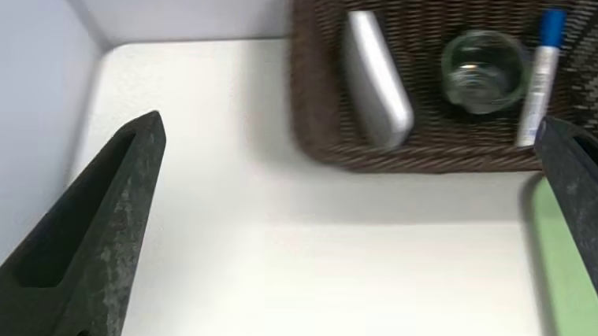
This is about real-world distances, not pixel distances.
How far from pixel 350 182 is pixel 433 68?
14.6 cm

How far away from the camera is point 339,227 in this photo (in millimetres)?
456

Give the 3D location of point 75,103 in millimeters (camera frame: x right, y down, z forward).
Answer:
(-217, -63, 497)

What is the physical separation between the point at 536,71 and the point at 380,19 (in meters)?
0.151

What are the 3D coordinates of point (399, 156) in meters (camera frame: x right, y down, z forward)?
(0.073, -0.008, 0.369)

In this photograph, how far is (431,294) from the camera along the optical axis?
0.421 meters

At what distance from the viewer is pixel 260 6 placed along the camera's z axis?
0.519 meters

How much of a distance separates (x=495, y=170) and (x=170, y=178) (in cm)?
29.6

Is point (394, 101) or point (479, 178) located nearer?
point (394, 101)

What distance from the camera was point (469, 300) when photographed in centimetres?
41.6

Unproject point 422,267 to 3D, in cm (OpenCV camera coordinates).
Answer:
(10.5, 8.5, 43.1)

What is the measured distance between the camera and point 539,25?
18.95 inches

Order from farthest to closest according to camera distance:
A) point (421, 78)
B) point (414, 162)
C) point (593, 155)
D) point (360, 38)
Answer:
point (421, 78)
point (360, 38)
point (414, 162)
point (593, 155)

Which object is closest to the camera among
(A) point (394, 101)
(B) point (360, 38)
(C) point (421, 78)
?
(A) point (394, 101)

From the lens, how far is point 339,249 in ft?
1.466

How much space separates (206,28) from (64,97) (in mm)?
164

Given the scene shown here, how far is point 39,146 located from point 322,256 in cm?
26.4

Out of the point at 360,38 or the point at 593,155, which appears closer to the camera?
the point at 593,155

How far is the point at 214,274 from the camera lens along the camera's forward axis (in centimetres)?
44.9

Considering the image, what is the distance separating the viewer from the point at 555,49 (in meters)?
0.456

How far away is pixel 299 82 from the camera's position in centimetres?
40.2

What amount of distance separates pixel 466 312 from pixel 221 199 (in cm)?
23.6

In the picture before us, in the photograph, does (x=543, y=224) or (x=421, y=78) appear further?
(x=421, y=78)
